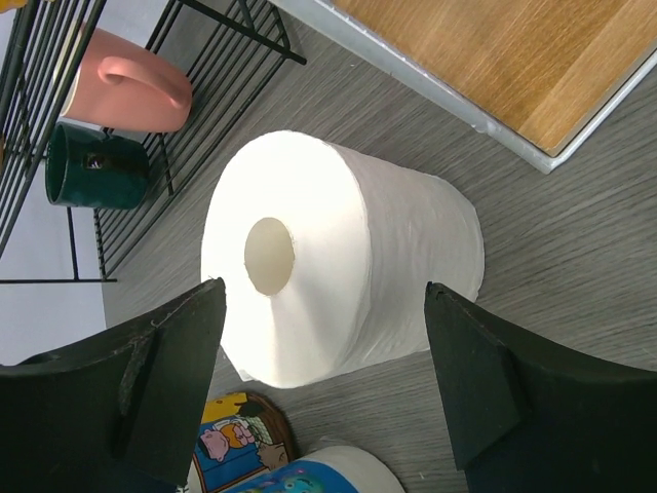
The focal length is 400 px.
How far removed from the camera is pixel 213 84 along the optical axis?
385 mm

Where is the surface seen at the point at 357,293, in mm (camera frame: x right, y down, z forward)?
(10, 16, 139)

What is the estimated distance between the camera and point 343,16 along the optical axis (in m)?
0.077

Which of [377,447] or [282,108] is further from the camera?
[282,108]

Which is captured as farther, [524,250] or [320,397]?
[320,397]

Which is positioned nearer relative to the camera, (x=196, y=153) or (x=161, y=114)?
(x=161, y=114)

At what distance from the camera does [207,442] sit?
0.868 feet

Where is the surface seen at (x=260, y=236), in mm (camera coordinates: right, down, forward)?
(-31, -4, 180)

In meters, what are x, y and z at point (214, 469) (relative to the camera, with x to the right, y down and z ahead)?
(-0.074, 0.142, 0.253)

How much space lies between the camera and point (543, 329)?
19.0 centimetres

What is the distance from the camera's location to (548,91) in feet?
0.594

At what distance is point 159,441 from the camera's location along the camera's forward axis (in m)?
0.096

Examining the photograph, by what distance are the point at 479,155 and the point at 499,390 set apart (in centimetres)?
15.7

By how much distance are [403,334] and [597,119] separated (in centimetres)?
12.5

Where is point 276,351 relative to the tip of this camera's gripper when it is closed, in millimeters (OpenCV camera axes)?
(-19, 25, 15)

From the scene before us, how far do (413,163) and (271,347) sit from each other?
0.457ft

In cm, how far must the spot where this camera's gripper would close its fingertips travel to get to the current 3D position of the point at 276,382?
4.5

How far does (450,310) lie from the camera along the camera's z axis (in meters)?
0.120

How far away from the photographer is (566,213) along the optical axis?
185 mm

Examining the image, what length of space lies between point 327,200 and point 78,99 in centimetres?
29.2

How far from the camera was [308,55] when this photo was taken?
303 mm

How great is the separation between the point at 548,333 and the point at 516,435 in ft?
0.426

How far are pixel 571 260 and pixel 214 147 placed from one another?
0.313 m

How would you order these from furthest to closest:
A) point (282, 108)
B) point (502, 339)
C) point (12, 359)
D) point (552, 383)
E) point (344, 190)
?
point (12, 359), point (282, 108), point (344, 190), point (502, 339), point (552, 383)

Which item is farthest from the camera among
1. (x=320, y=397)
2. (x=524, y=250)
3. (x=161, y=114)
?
(x=161, y=114)

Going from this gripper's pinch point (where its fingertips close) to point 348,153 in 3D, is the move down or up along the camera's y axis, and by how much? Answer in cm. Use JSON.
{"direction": "up", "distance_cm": 5.4}

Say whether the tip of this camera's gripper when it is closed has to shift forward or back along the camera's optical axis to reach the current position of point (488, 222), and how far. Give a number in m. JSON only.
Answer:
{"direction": "forward", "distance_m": 0.060}
